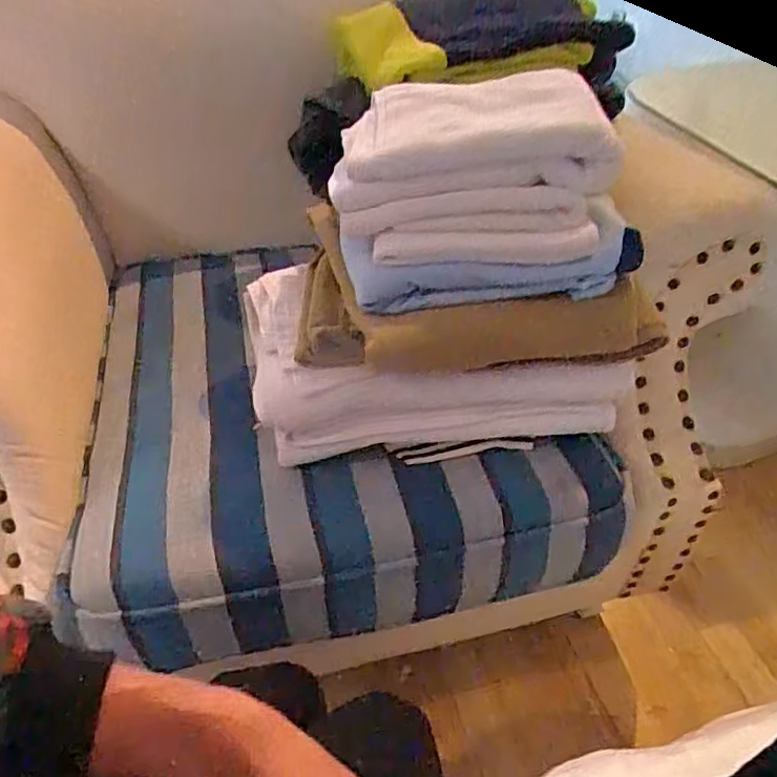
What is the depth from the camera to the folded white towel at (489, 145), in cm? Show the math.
Opposite edges: (336, 165), (621, 165)
Real span parallel to the image plane: about 27.4 cm
Span in the image = 621 - 336 = 285 px
Focal length: about 650 px
Distance = focal length * real span / span in the image = 650 * 27.4 / 285 = 62.5 cm
